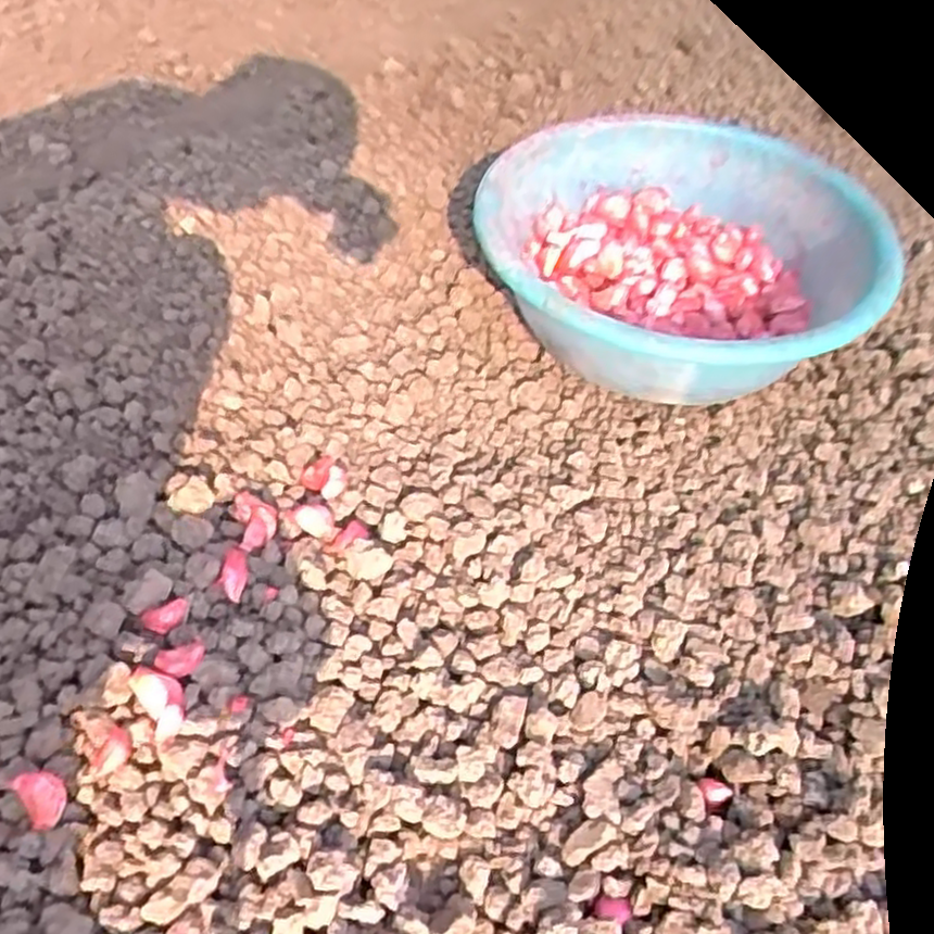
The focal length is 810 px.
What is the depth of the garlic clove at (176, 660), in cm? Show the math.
Edge pixels: (152, 665), (205, 653)
Real size ≈ 3.1 cm
Size in the image = sqrt((205 - 152)^2 + (665 - 653)^2) = 54 px
Depth = focal length * real size / size in the image = 810 * 3.1 / 54 = 46.5 cm
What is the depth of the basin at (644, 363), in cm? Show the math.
Edge pixels: (486, 260), (905, 260)
Real size ≈ 34.2 cm
Size in the image = 905 - 486 = 419 px
Depth = focal length * real size / size in the image = 810 * 34.2 / 419 = 66.1 cm
